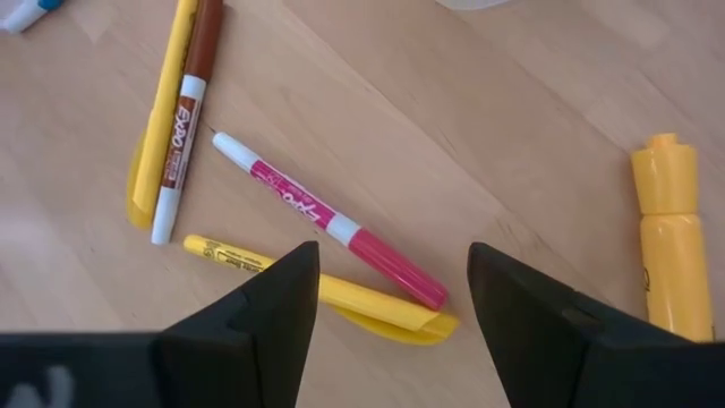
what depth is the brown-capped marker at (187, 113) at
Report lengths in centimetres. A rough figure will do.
19

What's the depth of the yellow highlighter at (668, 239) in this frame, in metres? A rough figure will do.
0.13

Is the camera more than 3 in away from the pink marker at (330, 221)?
Yes.

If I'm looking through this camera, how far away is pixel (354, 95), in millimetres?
174

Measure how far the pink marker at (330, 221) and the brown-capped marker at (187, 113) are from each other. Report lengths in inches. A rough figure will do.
4

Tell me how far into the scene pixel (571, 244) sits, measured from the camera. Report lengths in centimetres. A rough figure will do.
15

